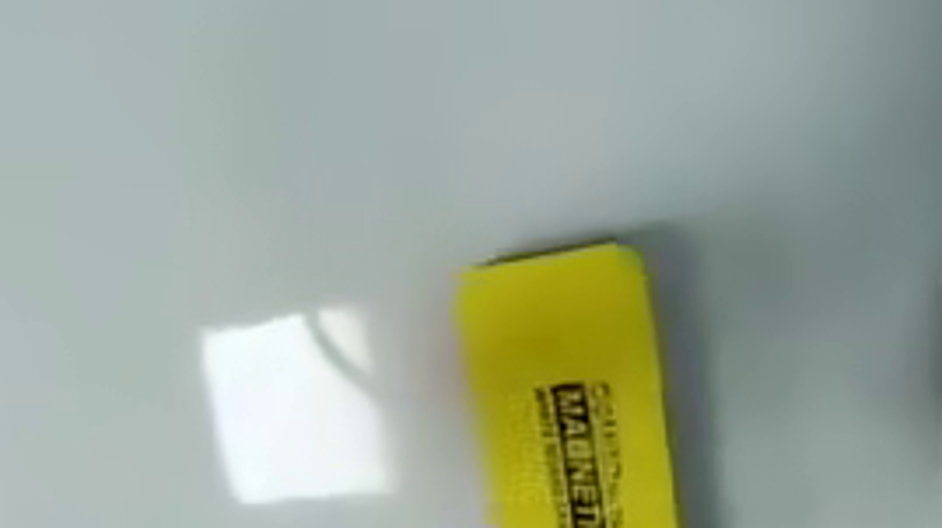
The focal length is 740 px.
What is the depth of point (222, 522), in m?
0.24
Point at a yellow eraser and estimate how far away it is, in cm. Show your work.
Location: (558, 333)
Opposite edges: (489, 468), (665, 439)
Size in pixels = sqrt((665 - 489)^2 + (468 - 439)^2) = 178 px
Physical size: about 4.6 cm
Depth = focal length * physical size / size in pixels = 740 * 4.6 / 178 = 19.1 cm
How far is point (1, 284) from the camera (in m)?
0.26
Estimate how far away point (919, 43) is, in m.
0.16
